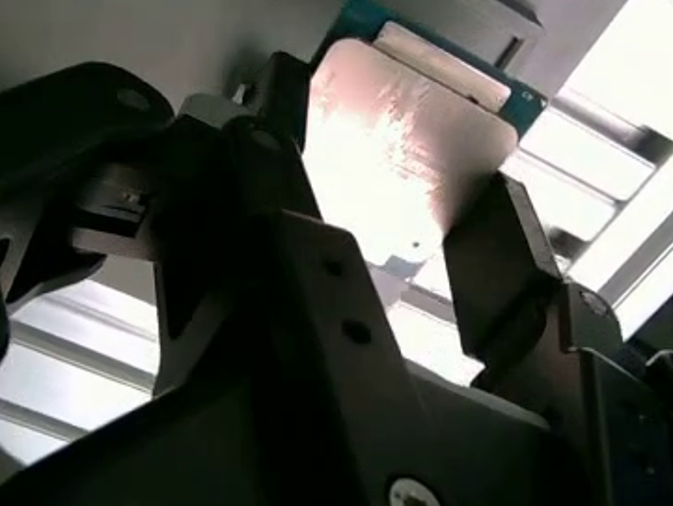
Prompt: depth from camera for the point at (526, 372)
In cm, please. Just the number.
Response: 11.7

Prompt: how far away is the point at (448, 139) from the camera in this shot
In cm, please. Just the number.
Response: 14.6

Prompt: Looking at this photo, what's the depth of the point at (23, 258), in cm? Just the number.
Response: 10.1

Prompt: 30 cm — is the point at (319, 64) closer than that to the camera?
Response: yes

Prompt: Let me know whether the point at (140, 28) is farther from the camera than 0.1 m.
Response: yes

